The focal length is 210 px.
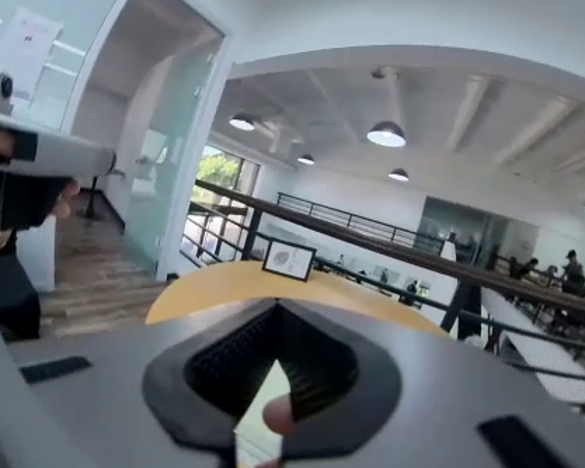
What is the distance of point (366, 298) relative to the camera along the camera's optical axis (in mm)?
879

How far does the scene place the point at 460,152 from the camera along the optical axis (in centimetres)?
459.8

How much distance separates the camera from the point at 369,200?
19.670ft

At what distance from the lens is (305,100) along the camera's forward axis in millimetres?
4300

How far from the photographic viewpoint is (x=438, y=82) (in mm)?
2492

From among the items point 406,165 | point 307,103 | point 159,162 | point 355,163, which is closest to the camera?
point 159,162

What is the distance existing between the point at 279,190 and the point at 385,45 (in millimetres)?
6720

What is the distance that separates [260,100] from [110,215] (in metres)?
4.250

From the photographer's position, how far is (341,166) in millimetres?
6282

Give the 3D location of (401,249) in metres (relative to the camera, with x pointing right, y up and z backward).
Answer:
(0.547, -0.089, -1.018)

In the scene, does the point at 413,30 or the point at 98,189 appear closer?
the point at 413,30

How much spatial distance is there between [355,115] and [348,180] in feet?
6.993

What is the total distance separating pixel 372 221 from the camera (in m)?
5.971

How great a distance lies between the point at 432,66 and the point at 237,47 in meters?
1.541

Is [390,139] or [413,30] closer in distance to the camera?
[413,30]

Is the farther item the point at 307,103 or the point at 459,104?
the point at 307,103

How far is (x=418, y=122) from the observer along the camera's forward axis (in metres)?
3.966

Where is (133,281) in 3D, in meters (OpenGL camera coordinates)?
(-1.309, -0.448, -1.517)

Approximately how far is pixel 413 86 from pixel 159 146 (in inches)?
154.63

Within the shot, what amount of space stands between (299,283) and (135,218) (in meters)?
1.935

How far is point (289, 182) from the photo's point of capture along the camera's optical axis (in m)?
7.275

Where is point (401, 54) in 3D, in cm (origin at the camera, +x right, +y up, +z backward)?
(66.6, 100.3, -88.7)

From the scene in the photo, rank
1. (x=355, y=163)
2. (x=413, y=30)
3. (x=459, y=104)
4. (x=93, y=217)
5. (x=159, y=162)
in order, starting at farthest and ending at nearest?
(x=355, y=163)
(x=459, y=104)
(x=93, y=217)
(x=159, y=162)
(x=413, y=30)
